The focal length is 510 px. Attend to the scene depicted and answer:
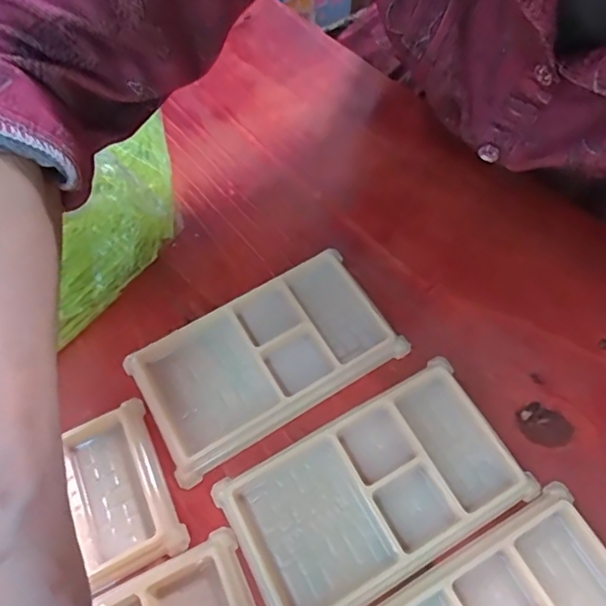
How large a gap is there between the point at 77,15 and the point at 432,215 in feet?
0.73

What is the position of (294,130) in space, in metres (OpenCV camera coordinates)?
(-0.006, -0.124, 0.366)

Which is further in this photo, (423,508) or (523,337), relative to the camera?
(523,337)

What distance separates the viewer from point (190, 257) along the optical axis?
0.31 meters

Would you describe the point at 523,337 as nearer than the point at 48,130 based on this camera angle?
No

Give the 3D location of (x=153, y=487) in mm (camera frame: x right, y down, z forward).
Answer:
(-73, 90, 250)

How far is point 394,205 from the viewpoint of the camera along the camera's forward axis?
12.94 inches

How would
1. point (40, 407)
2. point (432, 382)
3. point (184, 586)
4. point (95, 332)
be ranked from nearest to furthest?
point (40, 407)
point (184, 586)
point (432, 382)
point (95, 332)

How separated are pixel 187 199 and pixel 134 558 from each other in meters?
0.21

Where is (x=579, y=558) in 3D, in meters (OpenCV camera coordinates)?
(0.125, 0.115, 0.227)

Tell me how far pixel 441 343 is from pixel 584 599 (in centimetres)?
13.2

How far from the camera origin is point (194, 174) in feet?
1.15

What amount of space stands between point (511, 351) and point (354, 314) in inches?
3.49

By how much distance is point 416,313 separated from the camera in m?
0.29

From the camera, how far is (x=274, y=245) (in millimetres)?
316

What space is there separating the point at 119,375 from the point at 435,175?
0.764ft

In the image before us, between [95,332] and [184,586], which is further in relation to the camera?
[95,332]

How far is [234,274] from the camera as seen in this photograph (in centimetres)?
30.7

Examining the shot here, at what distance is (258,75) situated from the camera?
386 mm

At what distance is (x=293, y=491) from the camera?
0.817 ft

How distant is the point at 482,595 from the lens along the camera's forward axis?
0.751 feet

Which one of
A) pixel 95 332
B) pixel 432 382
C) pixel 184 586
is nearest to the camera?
pixel 184 586

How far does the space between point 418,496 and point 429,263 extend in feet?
0.44
